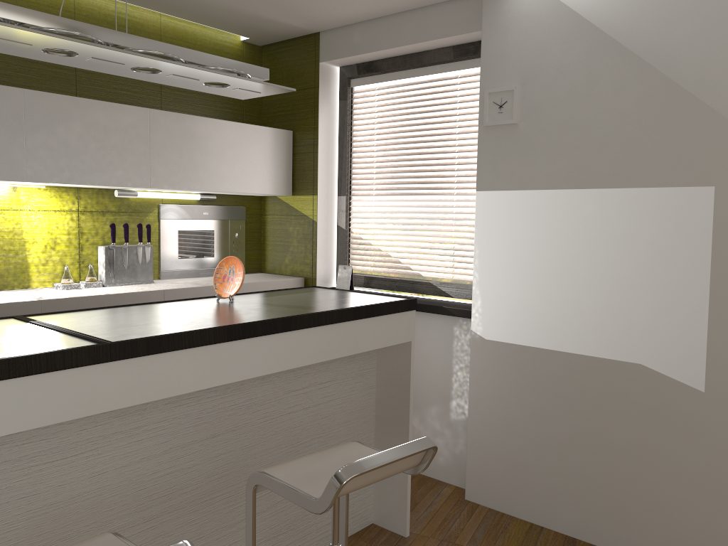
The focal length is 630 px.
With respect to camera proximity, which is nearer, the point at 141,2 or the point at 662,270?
the point at 662,270

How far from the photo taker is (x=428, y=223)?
150 inches

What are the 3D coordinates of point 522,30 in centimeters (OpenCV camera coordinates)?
(76, -117, 303)

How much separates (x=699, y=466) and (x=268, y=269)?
2.91 m

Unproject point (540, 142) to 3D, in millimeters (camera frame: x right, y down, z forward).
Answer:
(840, -620, 2997)

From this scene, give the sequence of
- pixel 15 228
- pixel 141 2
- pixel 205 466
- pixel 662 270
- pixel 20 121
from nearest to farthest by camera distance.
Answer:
pixel 205 466 < pixel 662 270 < pixel 20 121 < pixel 15 228 < pixel 141 2

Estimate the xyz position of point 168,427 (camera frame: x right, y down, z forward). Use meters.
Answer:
(-0.68, 0.53, 2.17)

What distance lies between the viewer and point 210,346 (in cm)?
203

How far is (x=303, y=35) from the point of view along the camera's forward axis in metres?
4.13

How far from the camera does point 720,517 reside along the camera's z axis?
102 inches

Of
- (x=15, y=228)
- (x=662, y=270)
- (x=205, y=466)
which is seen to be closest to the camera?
(x=205, y=466)

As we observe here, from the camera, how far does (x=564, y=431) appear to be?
118 inches

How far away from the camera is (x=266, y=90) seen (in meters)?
2.47

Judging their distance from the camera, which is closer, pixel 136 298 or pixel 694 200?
pixel 694 200

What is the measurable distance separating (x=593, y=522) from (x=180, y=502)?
188cm

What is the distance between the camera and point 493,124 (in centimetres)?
312

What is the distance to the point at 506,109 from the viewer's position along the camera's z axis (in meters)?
3.08

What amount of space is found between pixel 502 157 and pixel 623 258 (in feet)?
2.53

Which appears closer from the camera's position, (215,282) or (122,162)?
(215,282)

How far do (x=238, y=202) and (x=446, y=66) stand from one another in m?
1.66

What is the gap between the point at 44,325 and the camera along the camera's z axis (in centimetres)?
201

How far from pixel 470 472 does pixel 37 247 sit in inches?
102

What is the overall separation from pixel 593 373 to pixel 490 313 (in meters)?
0.58
